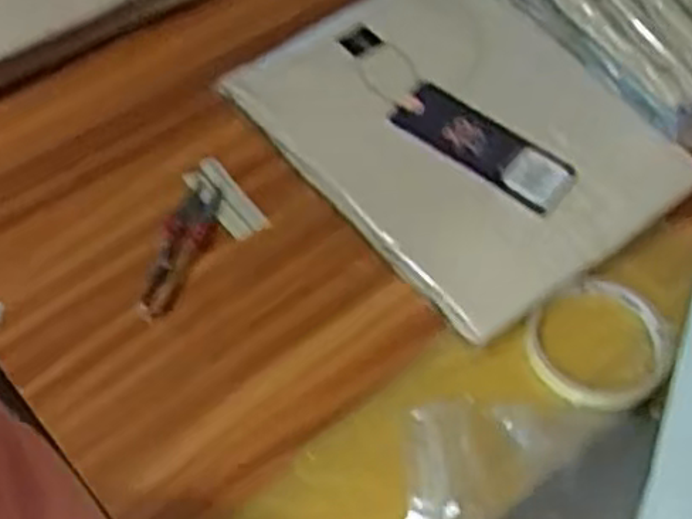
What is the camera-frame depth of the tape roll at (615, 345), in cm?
53.2
